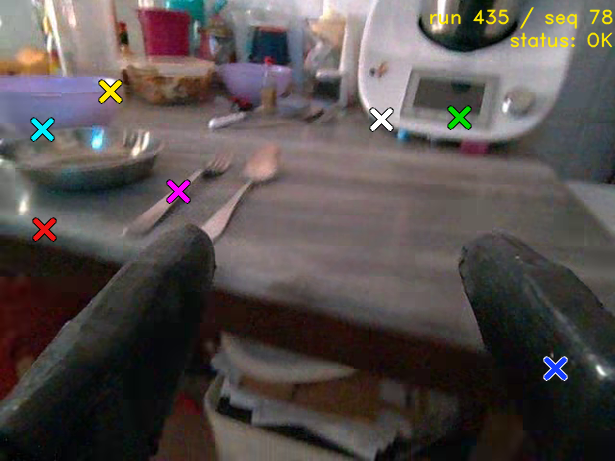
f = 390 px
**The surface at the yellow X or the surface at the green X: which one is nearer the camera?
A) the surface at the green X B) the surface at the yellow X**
B)

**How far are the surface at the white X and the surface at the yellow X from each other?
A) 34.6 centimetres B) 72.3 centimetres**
A)

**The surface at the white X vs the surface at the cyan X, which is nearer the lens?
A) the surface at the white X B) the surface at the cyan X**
B)

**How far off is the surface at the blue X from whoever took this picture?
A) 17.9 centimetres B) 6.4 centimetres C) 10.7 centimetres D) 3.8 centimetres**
B)

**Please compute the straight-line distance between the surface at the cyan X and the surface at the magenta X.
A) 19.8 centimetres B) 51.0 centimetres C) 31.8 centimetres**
A)

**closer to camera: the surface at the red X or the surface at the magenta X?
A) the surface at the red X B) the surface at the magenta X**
A)

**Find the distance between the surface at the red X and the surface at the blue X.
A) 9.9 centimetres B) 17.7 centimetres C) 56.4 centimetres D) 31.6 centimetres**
D)

